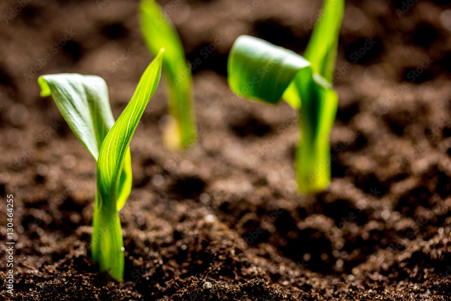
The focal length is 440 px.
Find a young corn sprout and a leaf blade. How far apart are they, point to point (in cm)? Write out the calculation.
Young corn sprout: at (104, 148), depth ≈ 13.3 cm
Leaf blade: at (113, 174), depth ≈ 13.8 cm
Difference across the image ≈ 0.8 cm
Depth difference = 13.8 - 13.3 = 0.5 cm
Straight-line distance = √(difference across the image² + depth difference²) = √(0.8² + 0.5²) = 0.9 cm
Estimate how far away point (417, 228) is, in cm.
17.8
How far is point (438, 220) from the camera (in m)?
0.174
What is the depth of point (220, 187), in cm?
20.5
